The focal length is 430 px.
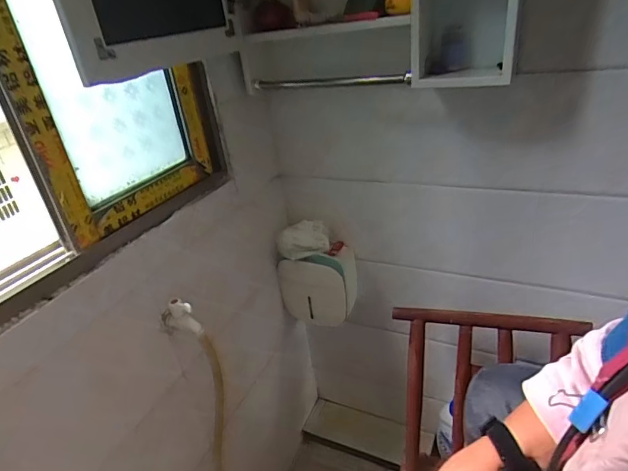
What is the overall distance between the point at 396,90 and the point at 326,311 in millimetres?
634

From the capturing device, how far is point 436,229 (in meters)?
1.006

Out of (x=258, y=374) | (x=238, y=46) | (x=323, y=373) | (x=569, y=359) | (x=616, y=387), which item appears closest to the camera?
(x=616, y=387)

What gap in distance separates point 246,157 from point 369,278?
17.76 inches

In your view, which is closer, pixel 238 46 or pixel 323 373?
pixel 238 46

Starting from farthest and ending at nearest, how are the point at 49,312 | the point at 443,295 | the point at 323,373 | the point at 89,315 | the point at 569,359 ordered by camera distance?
1. the point at 323,373
2. the point at 443,295
3. the point at 89,315
4. the point at 49,312
5. the point at 569,359

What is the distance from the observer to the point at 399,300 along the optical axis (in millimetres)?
1143

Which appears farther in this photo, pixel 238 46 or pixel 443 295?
pixel 443 295

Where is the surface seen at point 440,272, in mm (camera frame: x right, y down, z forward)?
(311, 90, 1057)

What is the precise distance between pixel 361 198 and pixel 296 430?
78.4 centimetres

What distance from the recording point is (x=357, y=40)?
2.669 ft

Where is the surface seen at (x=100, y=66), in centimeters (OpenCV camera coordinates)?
(-30.4, -24.1, 61.1)

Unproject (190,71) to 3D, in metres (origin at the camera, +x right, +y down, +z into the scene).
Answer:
(-0.225, -0.300, 0.782)

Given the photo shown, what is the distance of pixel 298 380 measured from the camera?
1.358 m

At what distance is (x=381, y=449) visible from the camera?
139.0 centimetres

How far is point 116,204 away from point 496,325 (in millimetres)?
795

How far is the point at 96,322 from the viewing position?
69.1cm

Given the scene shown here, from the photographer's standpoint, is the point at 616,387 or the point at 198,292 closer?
the point at 616,387

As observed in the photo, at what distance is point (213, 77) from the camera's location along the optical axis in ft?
2.749

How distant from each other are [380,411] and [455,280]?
64.7cm

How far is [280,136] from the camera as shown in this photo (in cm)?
103.8

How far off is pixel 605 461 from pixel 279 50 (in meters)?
0.786

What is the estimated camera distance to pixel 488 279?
1.004 metres
